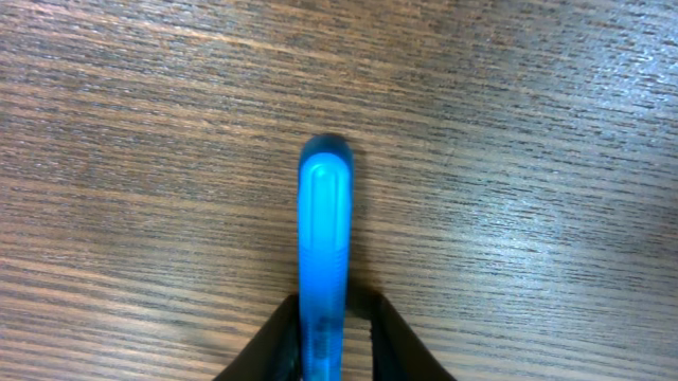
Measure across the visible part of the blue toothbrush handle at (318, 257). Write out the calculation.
Real span ≈ 1.1 cm
Opposite edges: (298, 257), (348, 259)
Span in pixels = √((348 − 298)² + (259 − 257)²) = 50 px
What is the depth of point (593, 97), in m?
0.062
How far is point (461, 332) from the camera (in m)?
0.102
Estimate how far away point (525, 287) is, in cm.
9.1
